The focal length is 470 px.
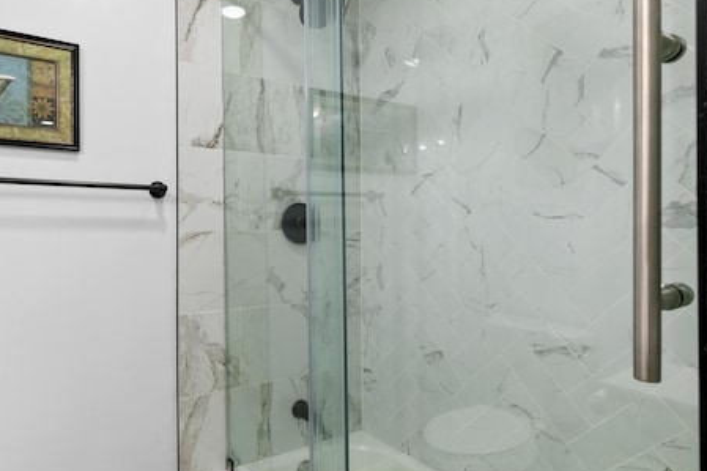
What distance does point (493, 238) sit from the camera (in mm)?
1099

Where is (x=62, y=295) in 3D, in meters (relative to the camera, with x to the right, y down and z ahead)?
(-0.76, 0.16, 1.15)

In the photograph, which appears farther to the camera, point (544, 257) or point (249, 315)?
point (249, 315)

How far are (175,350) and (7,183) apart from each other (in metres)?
0.64

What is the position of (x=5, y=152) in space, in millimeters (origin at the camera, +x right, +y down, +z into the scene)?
(-861, -205, 1058)

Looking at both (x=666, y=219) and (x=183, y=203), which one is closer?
(x=666, y=219)

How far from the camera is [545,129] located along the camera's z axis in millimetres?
994

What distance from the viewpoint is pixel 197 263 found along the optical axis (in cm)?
138

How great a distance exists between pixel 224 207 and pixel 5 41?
0.72m

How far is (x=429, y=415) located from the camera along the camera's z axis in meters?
1.29

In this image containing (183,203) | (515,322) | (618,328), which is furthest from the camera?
(183,203)

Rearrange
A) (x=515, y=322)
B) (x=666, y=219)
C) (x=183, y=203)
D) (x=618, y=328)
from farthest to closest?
(x=183, y=203)
(x=515, y=322)
(x=618, y=328)
(x=666, y=219)

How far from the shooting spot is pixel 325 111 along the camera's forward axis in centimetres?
93

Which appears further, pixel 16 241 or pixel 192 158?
pixel 192 158

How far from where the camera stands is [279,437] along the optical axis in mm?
1297

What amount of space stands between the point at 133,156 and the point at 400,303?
846 mm

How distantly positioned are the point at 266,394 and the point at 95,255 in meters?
0.61

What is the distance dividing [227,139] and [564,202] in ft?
3.09

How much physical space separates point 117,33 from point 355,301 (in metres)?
0.98

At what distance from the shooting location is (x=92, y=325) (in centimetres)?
120

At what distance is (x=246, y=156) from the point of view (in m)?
1.36

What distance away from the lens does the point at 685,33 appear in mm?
553

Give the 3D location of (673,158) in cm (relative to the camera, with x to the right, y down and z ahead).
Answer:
(38, -10, 61)
